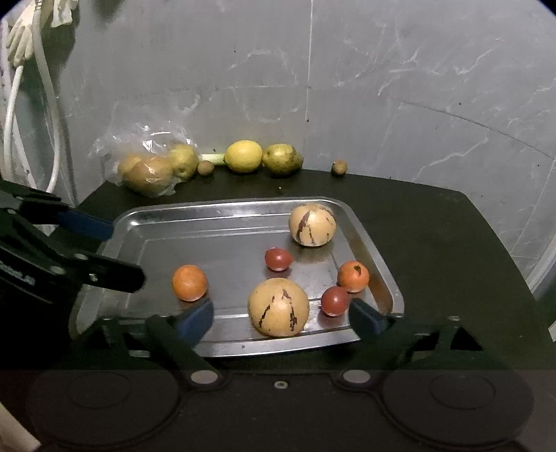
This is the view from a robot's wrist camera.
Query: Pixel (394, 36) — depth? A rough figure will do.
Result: ~28 centimeters.
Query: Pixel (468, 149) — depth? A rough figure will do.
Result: ~36 centimeters.
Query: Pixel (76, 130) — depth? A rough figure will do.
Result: ~41 centimeters.
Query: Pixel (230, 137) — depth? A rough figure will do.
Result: ~42 centimeters.
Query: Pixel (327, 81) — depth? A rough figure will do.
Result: ~34 centimeters.
